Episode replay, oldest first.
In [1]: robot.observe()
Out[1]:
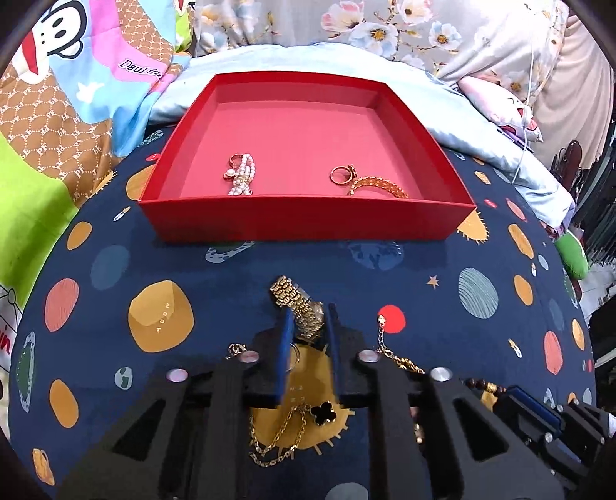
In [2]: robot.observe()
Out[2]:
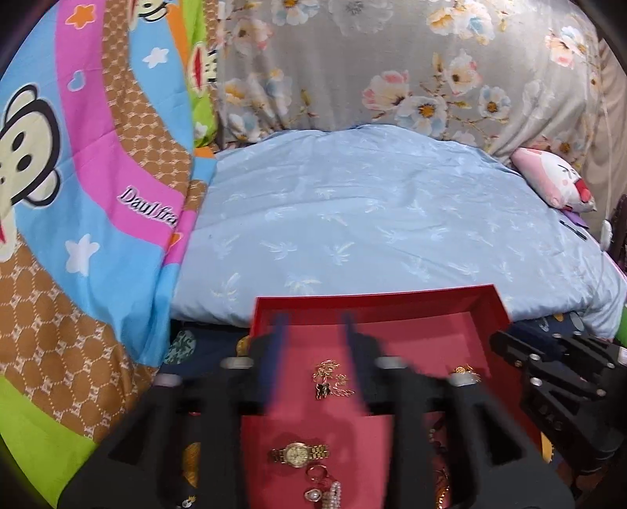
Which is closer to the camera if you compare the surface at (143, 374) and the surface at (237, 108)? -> the surface at (143, 374)
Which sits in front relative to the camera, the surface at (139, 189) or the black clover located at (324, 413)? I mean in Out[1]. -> the black clover located at (324, 413)
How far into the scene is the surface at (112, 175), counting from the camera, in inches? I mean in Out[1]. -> approx. 8.3 inches
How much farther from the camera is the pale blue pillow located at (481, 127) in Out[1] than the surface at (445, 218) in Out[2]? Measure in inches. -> 2.7 inches
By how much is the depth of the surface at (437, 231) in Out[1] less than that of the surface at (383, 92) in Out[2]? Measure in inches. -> 21.7 inches
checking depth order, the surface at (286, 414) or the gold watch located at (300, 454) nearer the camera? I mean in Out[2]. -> the gold watch located at (300, 454)
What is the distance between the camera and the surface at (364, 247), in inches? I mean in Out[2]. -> approx. 13.0 inches
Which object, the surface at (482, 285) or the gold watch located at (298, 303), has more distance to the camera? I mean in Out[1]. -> the surface at (482, 285)
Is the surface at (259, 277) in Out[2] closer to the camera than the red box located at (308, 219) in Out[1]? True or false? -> false
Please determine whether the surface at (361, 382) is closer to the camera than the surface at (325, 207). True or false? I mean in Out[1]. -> true
